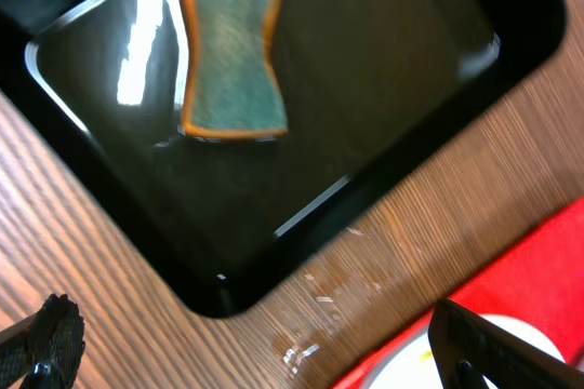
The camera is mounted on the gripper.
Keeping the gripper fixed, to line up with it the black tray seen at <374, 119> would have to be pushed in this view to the left.
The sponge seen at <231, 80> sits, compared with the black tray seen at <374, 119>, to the left in the photo.
